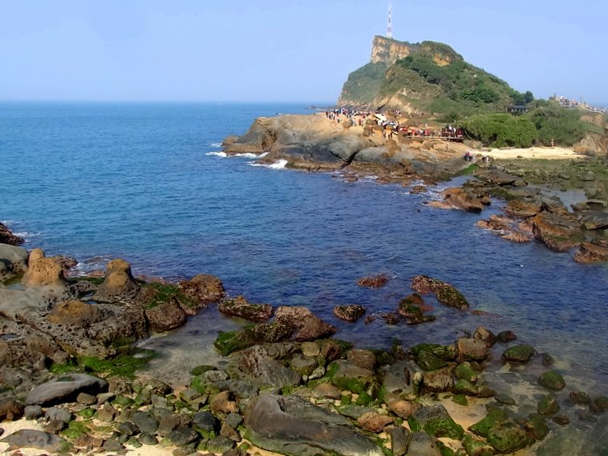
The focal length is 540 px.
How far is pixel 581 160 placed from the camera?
6886 cm

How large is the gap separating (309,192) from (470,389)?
123ft

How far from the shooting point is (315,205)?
4995 centimetres

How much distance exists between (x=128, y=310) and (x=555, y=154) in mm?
66004

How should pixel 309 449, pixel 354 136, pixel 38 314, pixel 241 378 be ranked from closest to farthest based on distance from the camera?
pixel 309 449
pixel 241 378
pixel 38 314
pixel 354 136

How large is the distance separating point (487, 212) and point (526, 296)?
1881 cm

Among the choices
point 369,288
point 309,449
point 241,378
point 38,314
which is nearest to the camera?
point 309,449

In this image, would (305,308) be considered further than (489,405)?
Yes

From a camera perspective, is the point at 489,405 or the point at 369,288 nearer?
the point at 489,405

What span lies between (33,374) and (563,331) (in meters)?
22.5

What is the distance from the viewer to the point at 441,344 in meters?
23.6

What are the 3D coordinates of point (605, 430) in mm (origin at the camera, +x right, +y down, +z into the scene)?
(9905, 6660, 17337)

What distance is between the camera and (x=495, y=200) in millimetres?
50991

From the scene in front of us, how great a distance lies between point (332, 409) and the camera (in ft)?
61.6

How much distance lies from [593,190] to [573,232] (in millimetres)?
16941

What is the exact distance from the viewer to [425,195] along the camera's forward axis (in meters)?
53.1

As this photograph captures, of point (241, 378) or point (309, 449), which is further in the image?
point (241, 378)

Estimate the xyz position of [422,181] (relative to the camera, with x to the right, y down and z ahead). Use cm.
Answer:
(1329, -524, 6013)

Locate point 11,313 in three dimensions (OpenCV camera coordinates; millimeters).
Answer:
(-13000, 3811, 25135)

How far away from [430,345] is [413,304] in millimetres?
4278

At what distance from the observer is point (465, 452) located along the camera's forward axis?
1649 centimetres

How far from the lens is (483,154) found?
73176mm

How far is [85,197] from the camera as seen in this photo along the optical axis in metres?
54.2
